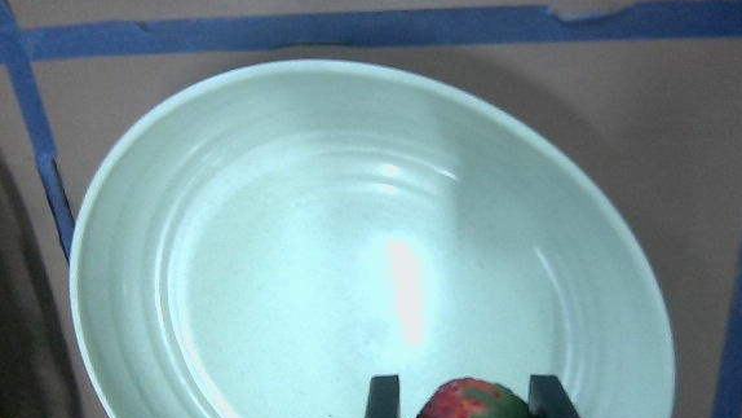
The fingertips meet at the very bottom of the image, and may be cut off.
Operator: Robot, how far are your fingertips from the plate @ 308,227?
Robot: 8.2 centimeters
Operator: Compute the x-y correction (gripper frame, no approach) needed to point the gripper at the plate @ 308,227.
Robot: 5.1 centimeters to the left, 4.2 centimeters up
